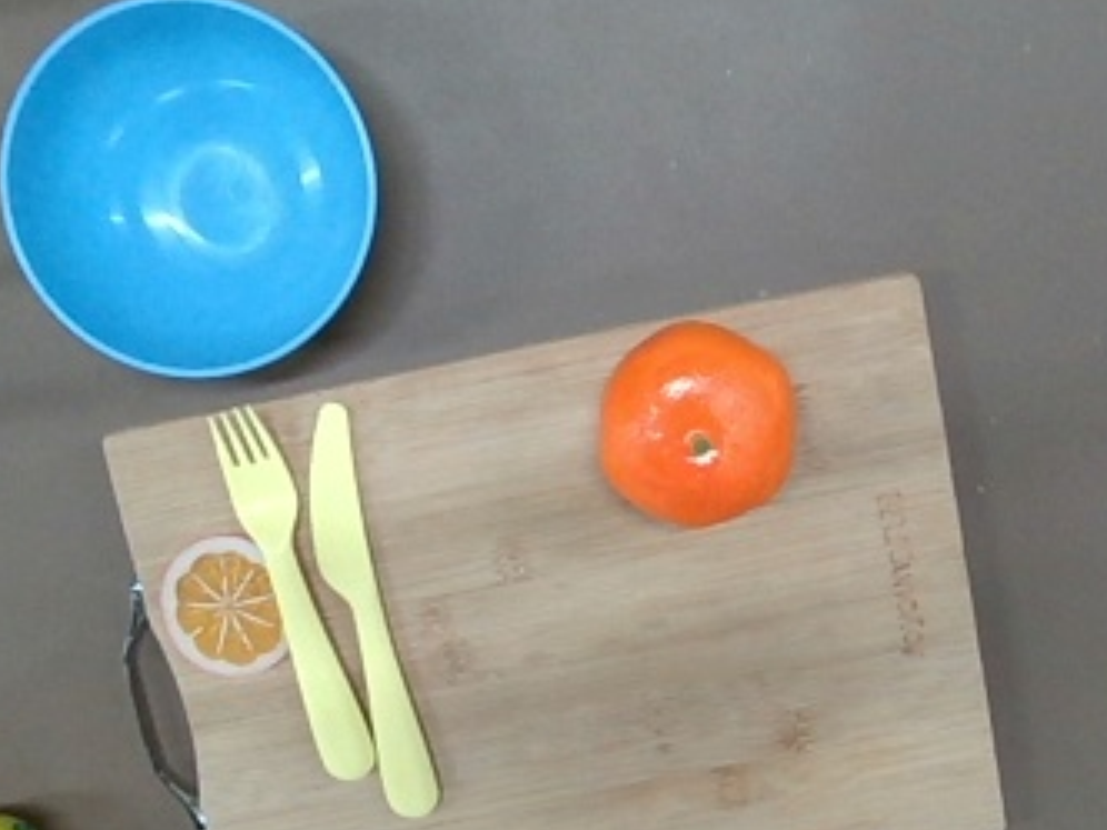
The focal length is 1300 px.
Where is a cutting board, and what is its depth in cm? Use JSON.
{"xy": [665, 711], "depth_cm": 53.0}
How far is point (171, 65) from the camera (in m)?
0.476
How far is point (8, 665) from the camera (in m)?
0.543
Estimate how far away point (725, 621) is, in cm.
52.3
